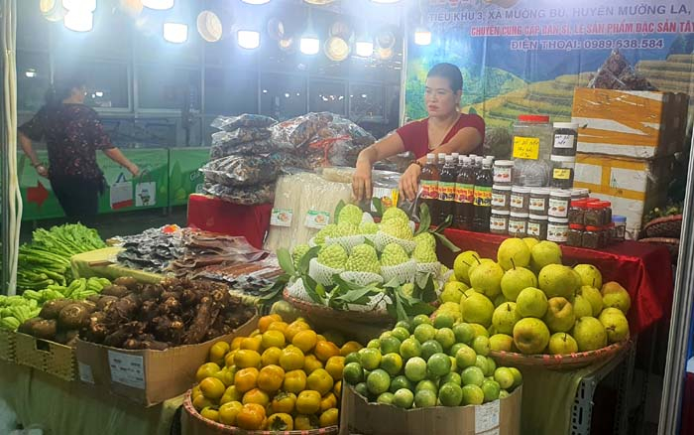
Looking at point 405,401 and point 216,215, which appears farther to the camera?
point 216,215

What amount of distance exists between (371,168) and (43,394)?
1965 mm

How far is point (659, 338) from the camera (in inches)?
125

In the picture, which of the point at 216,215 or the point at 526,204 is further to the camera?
the point at 216,215

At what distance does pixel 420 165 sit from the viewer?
10.7 ft

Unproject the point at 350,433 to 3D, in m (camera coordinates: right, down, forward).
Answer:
(0.01, 0.64, 1.95)

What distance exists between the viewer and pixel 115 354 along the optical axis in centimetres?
247

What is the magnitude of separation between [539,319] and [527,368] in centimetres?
19

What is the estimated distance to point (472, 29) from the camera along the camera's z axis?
4.56 m

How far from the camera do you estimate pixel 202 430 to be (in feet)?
7.27

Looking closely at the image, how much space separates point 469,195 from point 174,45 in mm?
8747

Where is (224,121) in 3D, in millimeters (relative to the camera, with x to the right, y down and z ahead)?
(-785, -614, 4223)

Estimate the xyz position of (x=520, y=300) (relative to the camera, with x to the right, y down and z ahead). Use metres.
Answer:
(0.57, 0.27, 2.17)

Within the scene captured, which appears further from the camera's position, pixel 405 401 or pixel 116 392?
pixel 116 392

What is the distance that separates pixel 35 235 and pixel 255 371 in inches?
117

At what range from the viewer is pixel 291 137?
4.14 metres

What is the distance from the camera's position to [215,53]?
37.9 ft

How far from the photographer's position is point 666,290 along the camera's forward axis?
2.61m

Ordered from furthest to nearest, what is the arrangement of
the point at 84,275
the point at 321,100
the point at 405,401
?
the point at 321,100 > the point at 84,275 > the point at 405,401

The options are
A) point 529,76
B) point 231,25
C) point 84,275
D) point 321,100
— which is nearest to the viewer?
point 84,275

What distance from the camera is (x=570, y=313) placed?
7.13ft

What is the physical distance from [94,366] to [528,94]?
3.20m

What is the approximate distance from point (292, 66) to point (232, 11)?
2.41 metres
